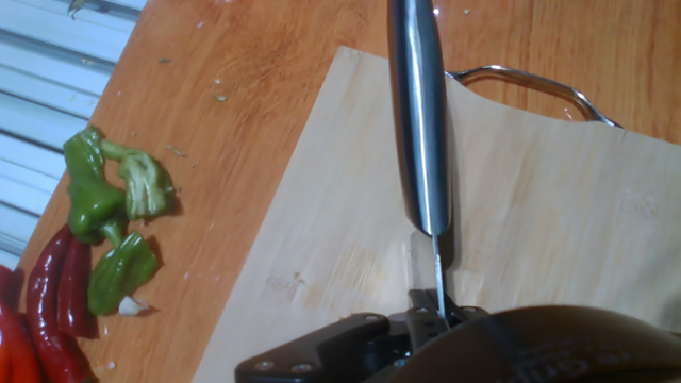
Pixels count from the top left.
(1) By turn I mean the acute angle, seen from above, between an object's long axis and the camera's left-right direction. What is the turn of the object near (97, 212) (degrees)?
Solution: 67°
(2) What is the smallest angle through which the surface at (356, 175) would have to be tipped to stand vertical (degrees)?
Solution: 86°
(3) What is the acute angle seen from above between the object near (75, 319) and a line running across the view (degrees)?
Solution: 81°
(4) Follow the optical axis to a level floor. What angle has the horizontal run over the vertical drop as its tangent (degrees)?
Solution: 17°
